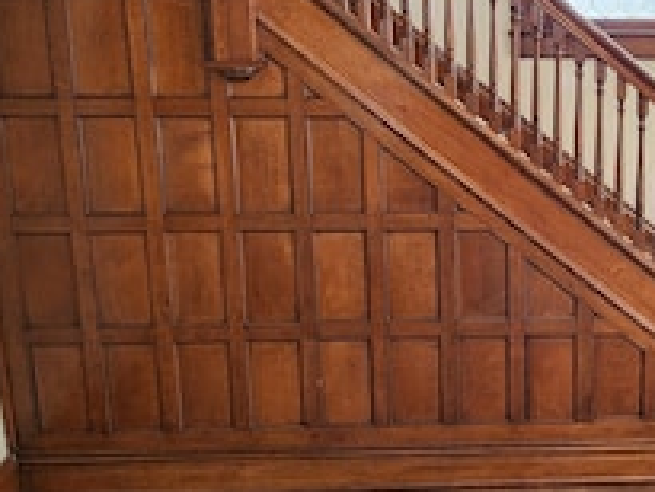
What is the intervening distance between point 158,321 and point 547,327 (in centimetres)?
133

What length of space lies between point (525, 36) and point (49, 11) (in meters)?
1.72

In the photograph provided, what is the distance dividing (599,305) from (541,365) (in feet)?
1.00

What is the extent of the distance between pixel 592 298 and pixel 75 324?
1.75 metres

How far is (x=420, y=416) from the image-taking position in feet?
10.2

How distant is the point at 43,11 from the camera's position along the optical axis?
2.94m

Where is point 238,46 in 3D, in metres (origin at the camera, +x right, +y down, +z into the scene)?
(-0.25, -0.63, 2.78)

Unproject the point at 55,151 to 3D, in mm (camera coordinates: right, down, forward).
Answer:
(-823, -317, 3060)

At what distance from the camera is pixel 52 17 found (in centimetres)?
293

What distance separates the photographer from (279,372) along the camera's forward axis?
3.15 metres

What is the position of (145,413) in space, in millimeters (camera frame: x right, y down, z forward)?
(-575, 569, 3280)

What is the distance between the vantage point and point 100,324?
3.21m

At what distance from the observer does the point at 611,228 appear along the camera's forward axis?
277cm

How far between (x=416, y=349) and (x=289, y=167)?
77 centimetres

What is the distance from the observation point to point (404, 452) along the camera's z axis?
3131mm

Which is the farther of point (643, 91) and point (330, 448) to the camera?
point (330, 448)

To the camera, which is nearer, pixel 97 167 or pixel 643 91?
pixel 643 91

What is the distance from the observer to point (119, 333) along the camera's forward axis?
10.5 ft

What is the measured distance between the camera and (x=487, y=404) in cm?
304

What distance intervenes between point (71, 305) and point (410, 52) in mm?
1424

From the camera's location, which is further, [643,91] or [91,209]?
[91,209]
